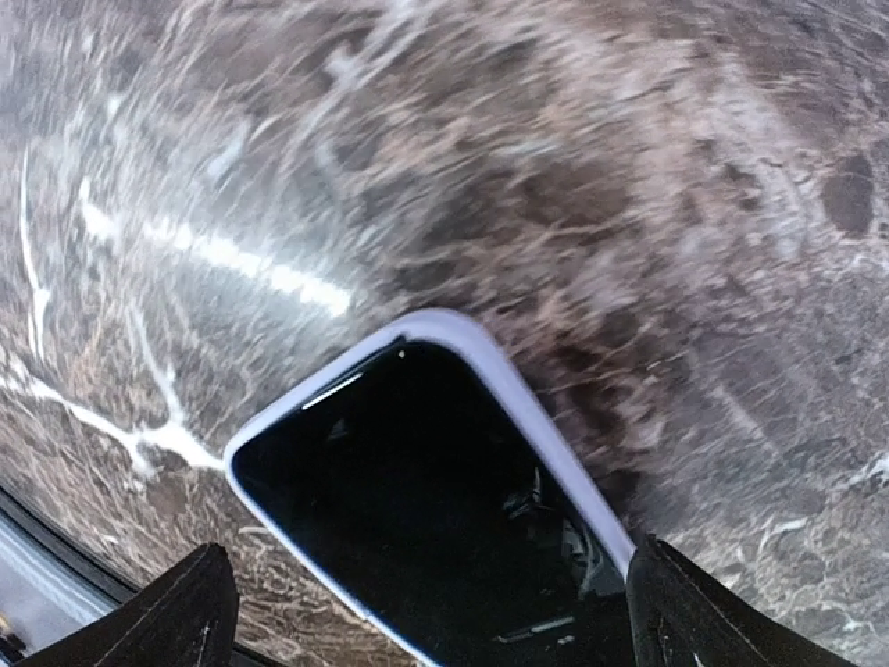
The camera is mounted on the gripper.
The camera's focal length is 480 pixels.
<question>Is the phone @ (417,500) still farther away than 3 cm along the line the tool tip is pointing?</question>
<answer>No.</answer>
